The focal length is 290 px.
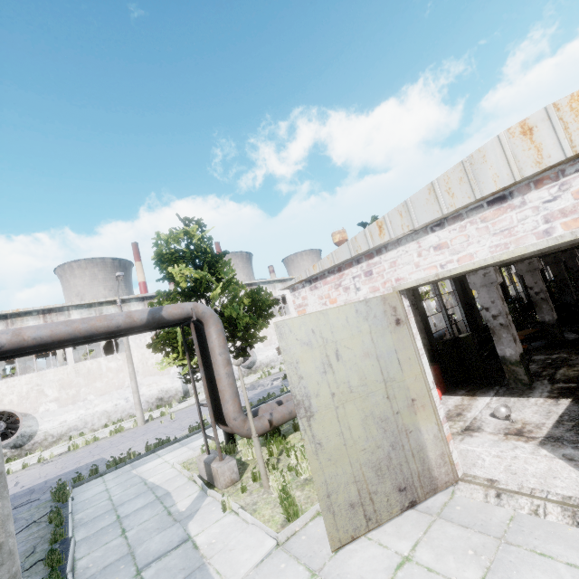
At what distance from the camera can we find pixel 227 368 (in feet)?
29.4

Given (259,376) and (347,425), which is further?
(259,376)

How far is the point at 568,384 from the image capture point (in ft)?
28.0

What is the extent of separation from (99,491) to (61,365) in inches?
724

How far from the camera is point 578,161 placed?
3893mm

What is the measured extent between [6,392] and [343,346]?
25.3 metres

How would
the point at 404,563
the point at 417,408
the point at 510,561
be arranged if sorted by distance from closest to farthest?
the point at 510,561 → the point at 404,563 → the point at 417,408

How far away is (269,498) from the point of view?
6.94 meters

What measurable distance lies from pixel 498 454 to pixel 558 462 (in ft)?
3.18

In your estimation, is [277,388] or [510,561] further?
[277,388]

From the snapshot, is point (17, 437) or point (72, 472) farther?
point (17, 437)

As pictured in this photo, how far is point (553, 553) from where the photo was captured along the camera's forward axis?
388 centimetres

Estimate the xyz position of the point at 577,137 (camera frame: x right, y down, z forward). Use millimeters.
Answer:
(3686, -1938, 3703)

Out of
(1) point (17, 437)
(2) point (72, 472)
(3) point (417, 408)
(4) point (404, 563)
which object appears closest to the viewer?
(4) point (404, 563)

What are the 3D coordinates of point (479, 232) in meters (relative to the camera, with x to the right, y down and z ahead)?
(3.20, -0.95, 4.87)

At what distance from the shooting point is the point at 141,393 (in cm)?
2422

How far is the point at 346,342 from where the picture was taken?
18.1 ft

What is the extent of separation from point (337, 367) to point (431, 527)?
2975 mm

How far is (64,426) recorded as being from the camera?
822 inches

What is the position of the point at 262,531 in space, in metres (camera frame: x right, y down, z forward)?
(-0.53, 4.77, 5.70)

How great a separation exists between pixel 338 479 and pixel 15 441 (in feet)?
81.4

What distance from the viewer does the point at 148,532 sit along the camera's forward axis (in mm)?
6883

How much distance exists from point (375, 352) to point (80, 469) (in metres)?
15.4
